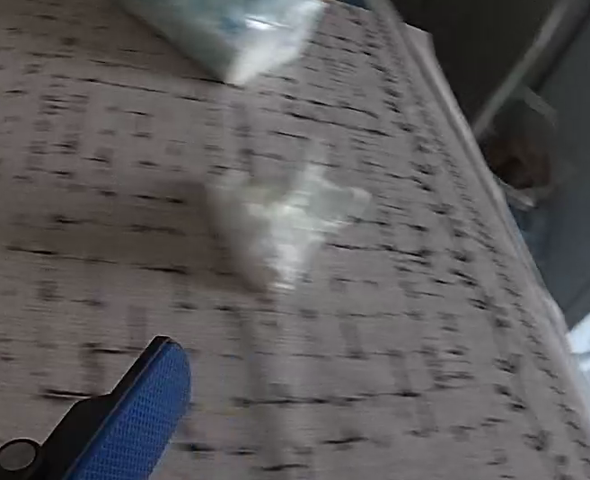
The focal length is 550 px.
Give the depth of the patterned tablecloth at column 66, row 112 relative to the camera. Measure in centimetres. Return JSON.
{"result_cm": 29.3}

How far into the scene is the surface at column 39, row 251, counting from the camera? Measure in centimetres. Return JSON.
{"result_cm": 23.4}

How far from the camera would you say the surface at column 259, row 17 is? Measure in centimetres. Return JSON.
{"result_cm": 33.9}

